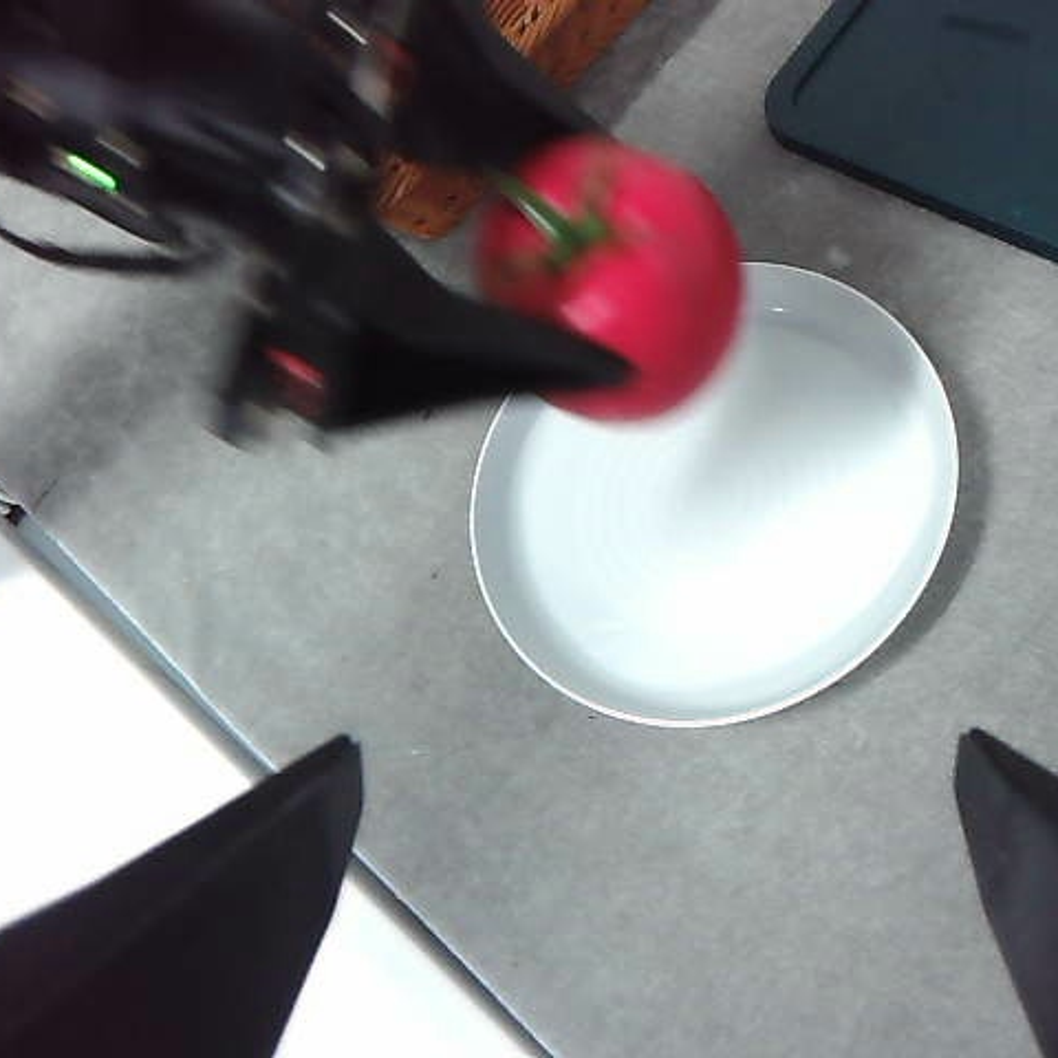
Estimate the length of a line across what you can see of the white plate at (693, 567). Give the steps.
True size ≈ 18.2 cm
Edges: (506, 635), (939, 388)
Size in pixels = √((939 - 506)² + (635 - 388)²) = 498 px
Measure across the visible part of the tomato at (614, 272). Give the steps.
True size ≈ 7.3 cm
Edges: (541, 151), (689, 394)
Size in pixels = √((689 - 541)² + (394 - 151)²) = 285 px
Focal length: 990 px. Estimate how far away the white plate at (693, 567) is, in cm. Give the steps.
Depth = focal length × true size / size in pixels = 990 × 18.2 / 498 = 36.2 cm
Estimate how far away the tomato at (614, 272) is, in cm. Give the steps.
Depth = focal length × true size / size in pixels = 990 × 7.3 / 285 = 25.4 cm
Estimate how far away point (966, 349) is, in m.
0.373
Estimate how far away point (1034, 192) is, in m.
0.383
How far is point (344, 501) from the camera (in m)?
0.438
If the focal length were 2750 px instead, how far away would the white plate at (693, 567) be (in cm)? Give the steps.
Depth = focal length × true size / size in pixels = 2750 × 18.2 / 498 = 100.5 cm
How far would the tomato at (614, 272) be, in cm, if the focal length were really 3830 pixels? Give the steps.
Depth = focal length × true size / size in pixels = 3830 × 7.3 / 285 = 98.1 cm
